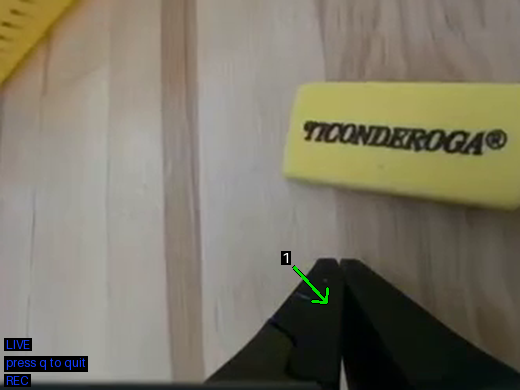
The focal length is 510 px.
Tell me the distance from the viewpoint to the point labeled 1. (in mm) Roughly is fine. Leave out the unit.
82
